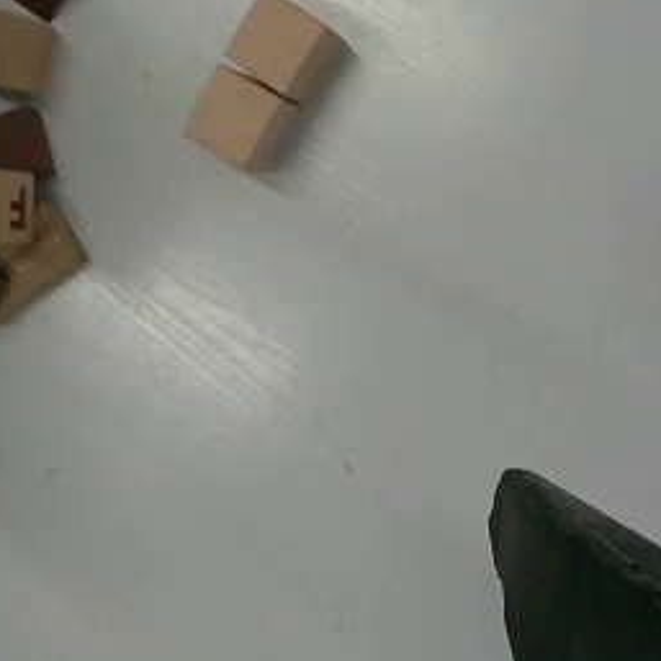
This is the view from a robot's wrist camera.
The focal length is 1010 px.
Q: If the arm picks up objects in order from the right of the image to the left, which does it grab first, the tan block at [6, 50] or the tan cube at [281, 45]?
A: the tan cube
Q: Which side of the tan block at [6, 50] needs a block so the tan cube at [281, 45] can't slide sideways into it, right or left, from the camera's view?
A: right
